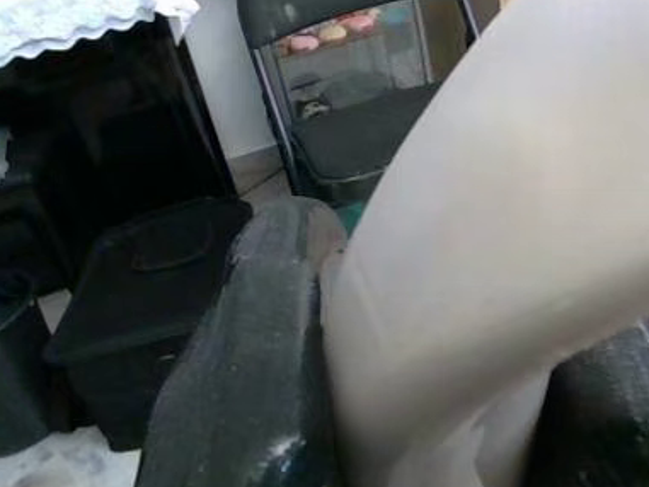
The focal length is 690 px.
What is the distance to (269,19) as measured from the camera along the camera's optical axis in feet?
3.91

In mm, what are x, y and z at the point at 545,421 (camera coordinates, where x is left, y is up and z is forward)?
(-22, -17, 66)

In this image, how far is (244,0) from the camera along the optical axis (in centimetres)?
119.3

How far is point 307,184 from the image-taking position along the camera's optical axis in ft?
3.81

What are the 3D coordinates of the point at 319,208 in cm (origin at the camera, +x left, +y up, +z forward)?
(0.1, 0.5, 10.2)

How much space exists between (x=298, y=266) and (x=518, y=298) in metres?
0.02

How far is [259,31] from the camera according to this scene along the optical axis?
3.901ft

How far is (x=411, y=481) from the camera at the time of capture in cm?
6.7

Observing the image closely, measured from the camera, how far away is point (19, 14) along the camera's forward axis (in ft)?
3.98

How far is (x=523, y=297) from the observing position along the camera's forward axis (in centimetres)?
6.3

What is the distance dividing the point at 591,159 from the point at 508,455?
0.097 feet

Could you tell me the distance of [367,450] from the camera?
0.206 ft

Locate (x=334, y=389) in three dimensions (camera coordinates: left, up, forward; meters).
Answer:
(-0.001, -0.014, 0.064)

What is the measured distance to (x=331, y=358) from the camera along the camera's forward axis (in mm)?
65
